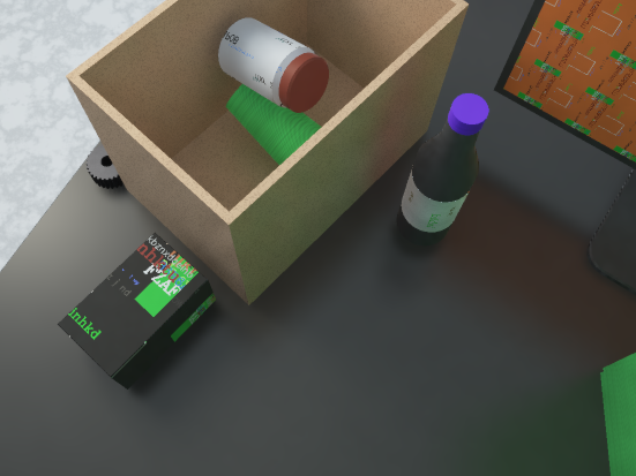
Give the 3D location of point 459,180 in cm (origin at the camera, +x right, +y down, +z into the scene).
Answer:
(13.0, -5.3, 61.3)

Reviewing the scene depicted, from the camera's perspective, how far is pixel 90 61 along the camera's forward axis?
570 millimetres

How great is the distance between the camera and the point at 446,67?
26.92 inches

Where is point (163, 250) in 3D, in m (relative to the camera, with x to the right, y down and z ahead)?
(-0.155, 0.013, 0.668)

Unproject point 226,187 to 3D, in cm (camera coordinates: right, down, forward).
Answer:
(-10.5, -5.8, 76.9)

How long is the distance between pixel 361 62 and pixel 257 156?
0.16 meters

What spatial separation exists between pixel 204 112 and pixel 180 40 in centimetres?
13.5

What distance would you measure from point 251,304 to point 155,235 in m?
0.13

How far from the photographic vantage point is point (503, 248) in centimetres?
75.1

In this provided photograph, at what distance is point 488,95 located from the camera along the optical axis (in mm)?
828

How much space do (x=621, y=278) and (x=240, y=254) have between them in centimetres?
42.3

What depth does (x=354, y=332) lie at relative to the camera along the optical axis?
0.71 m

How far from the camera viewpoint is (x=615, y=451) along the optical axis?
0.66m

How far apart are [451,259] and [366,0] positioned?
29.3cm

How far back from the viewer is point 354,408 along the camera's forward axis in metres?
0.68

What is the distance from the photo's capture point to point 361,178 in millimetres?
722

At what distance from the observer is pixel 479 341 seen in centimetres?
71.1
